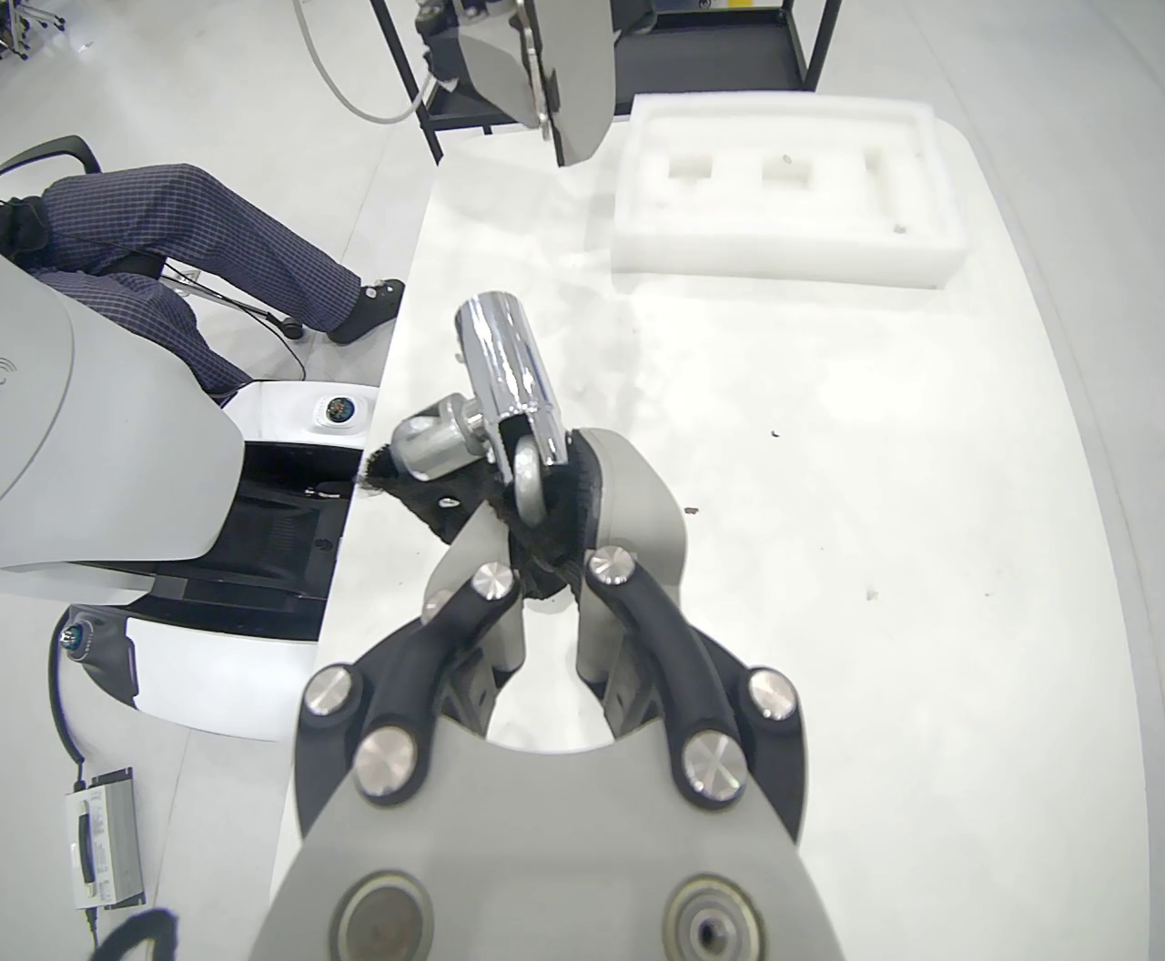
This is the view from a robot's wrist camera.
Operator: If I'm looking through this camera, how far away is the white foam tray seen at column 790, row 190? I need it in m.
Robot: The range from the camera to the white foam tray seen at column 790, row 190 is 0.385 m.
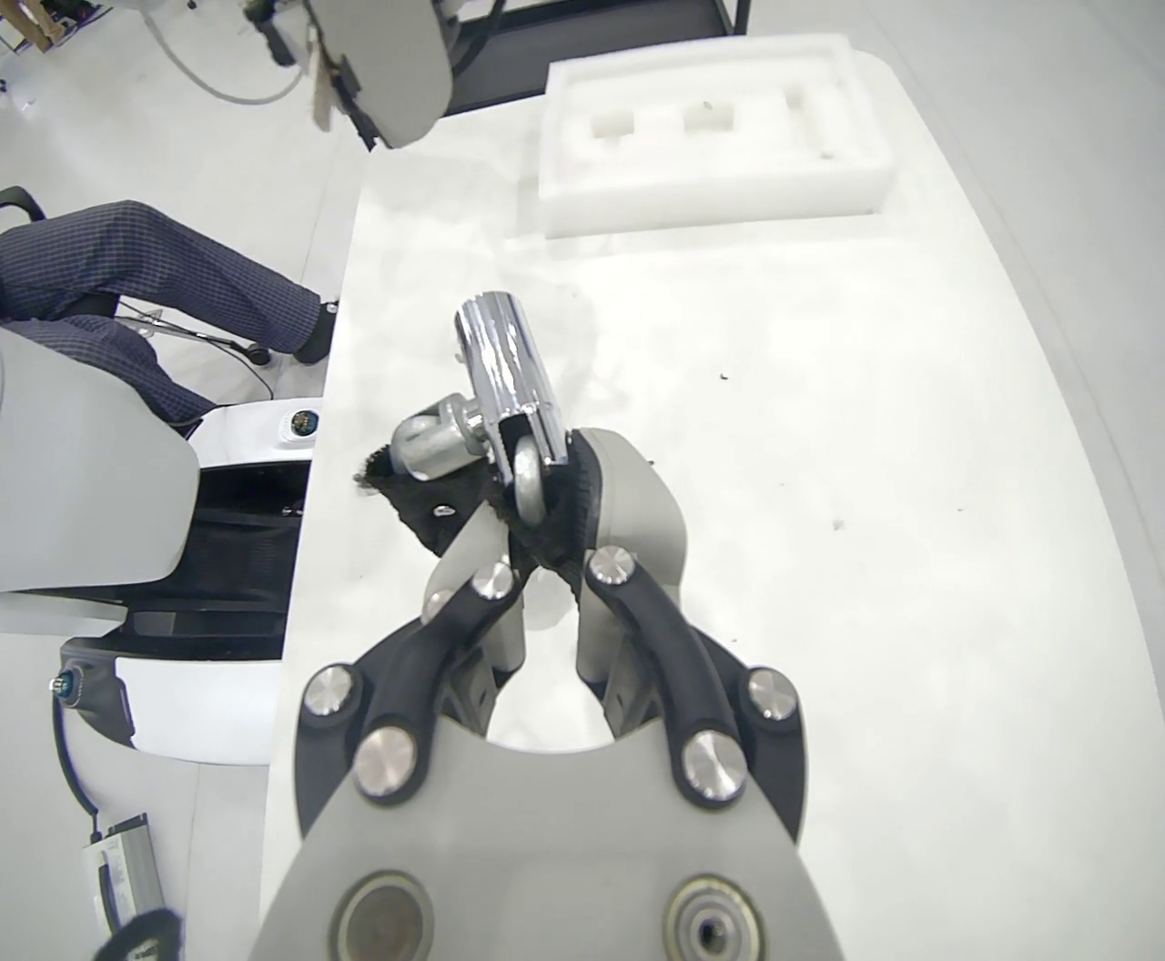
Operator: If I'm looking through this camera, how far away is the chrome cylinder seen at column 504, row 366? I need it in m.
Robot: The range from the camera to the chrome cylinder seen at column 504, row 366 is 0.096 m.
